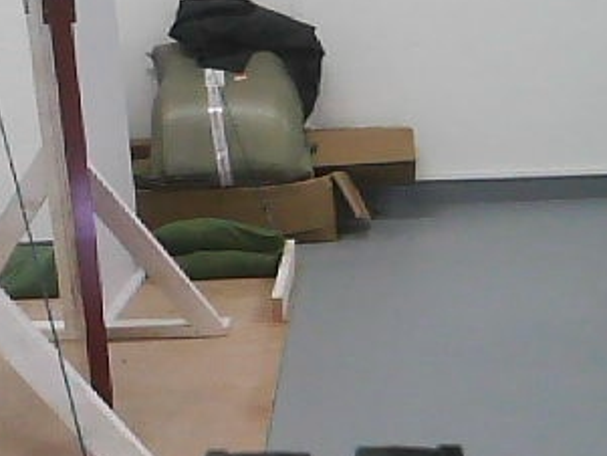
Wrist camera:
Checking: how far is the spot at (7,416) from the spot at (487,243)? Use feet. Round it. Answer: 6
Work out which of the spot at (408,350) and the spot at (119,251) is closer to the camera. Answer: spot at (408,350)
What's the camera depth reading for the spot at (218,354)? Use feet. Round it. Answer: 9
Can you estimate how far the spot at (218,354) is from the spot at (208,47)? Use feet. Round it. Answer: 5
Next: the spot at (208,47) or the spot at (7,416), which is closer to the camera? Answer: spot at (7,416)
